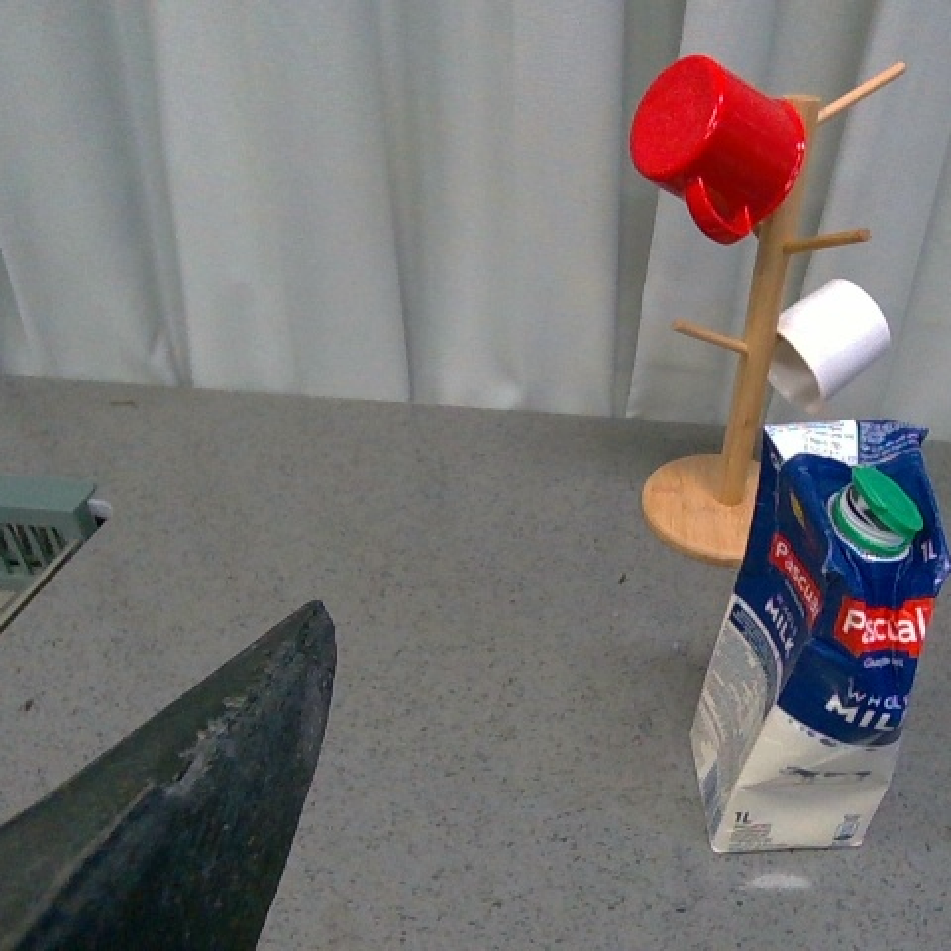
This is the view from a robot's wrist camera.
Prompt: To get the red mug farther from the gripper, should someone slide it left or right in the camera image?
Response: Right.

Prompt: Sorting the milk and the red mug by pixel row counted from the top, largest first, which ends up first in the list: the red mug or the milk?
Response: The milk.

